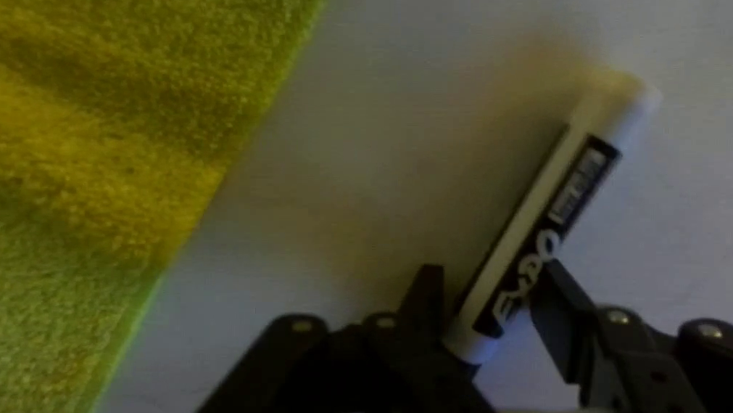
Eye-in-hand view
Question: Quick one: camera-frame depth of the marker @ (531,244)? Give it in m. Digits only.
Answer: 0.147

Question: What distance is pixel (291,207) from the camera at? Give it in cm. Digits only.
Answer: 15.3

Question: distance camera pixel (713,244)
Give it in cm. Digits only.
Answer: 16.7

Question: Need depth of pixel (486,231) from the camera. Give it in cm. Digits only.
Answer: 16.0

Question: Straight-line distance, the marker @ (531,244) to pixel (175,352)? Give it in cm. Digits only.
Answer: 11.1

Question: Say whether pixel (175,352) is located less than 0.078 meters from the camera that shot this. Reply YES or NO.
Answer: NO

